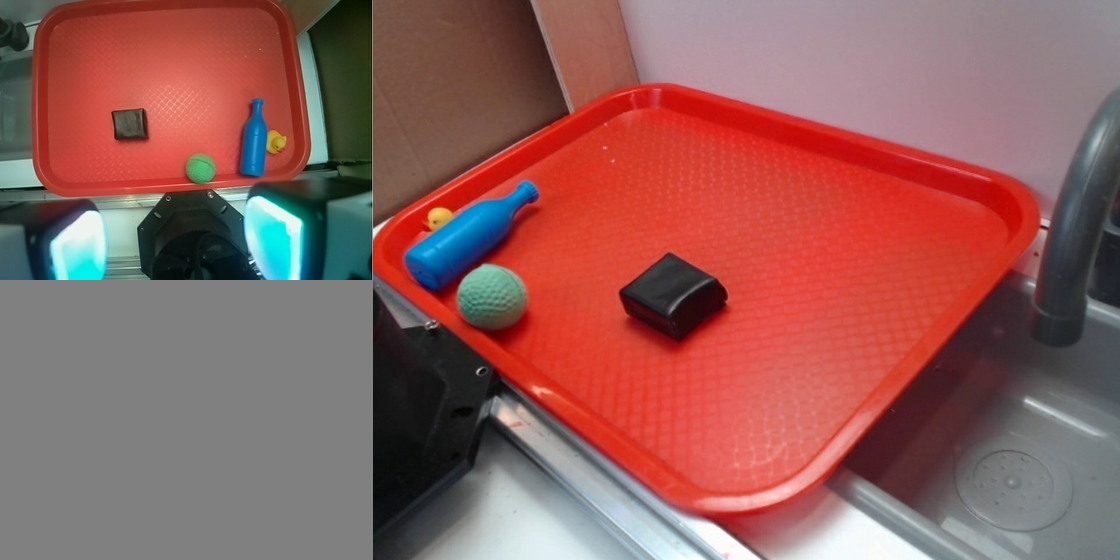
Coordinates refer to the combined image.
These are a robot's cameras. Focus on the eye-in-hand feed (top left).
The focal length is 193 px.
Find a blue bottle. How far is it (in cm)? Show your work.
Location: (255, 140)
Edge pixels: (251, 175), (259, 98)
Size in pixels = √((259 − 251)² + (175 − 98)²) = 77 px
Real size ≈ 11.1 cm
Depth = focal length × real size ÷ size in pixels = 193 × 11.1 ÷ 77 = 27.8 cm
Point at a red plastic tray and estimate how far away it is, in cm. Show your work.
Location: (163, 34)
Edge pixels: (32, 100), (303, 88)
Size in pixels = √((303 − 32)² + (100 − 88)²) = 271 px
Real size ≈ 41.5 cm
Depth = focal length × real size ÷ size in pixels = 193 × 41.5 ÷ 271 = 29.6 cm
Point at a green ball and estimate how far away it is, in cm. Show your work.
Location: (201, 168)
Edge pixels: (185, 168), (215, 168)
Size in pixels = 215 − 185 = 30 px
Real size ≈ 4.0 cm
Depth = focal length × real size ÷ size in pixels = 193 × 4.0 ÷ 30 = 25.7 cm
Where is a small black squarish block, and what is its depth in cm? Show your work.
Location: (129, 123)
Edge pixels: (113, 126), (146, 123)
Size in pixels = √((146 − 113)² + (126 − 123)²) = 33 px
Real size ≈ 4.7 cm
Depth = focal length × real size ÷ size in pixels = 193 × 4.7 ÷ 33 = 27.5 cm
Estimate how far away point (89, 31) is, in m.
0.298
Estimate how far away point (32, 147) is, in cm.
27.3
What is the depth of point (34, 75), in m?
0.279
